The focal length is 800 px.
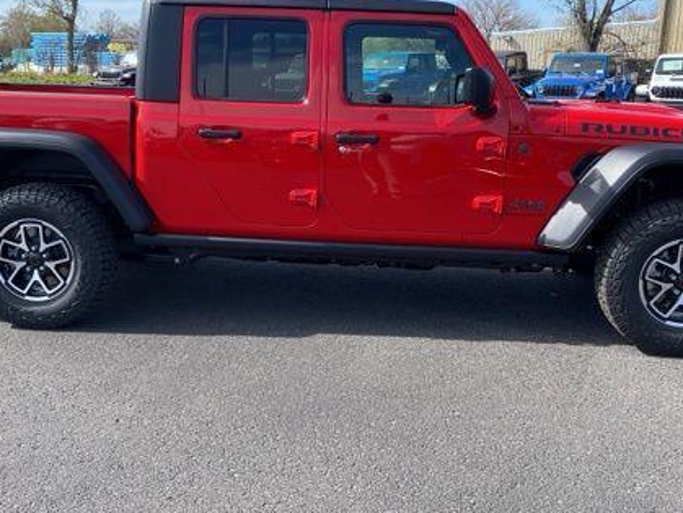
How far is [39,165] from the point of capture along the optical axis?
4.75 m

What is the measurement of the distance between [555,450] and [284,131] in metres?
2.17

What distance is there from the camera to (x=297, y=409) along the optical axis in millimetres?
3705

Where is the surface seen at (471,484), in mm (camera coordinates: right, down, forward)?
(496, 868, 3102)

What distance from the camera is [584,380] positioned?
4.14m

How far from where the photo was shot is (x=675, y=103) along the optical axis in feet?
67.1

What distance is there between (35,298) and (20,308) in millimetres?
95

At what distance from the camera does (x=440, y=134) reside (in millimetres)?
4335

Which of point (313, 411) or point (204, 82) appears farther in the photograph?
point (204, 82)

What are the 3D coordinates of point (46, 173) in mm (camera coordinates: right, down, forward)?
(-1759, -496, 4756)

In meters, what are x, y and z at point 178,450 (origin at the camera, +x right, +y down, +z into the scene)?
(-0.67, 0.79, 3.30)

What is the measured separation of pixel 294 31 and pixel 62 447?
2.48 meters

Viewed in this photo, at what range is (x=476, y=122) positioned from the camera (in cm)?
434

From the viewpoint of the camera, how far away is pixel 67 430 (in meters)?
3.45

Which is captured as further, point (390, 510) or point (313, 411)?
point (313, 411)

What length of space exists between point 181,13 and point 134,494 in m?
2.70

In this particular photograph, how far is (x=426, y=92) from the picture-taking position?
440 cm

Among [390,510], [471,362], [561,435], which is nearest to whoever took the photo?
[390,510]

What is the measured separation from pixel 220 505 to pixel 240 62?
2.52m

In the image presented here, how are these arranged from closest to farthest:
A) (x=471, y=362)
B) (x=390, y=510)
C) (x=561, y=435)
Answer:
(x=390, y=510) < (x=561, y=435) < (x=471, y=362)

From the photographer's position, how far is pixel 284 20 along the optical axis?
4.43 metres

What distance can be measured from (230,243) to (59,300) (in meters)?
1.03

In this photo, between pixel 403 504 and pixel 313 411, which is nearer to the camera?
pixel 403 504
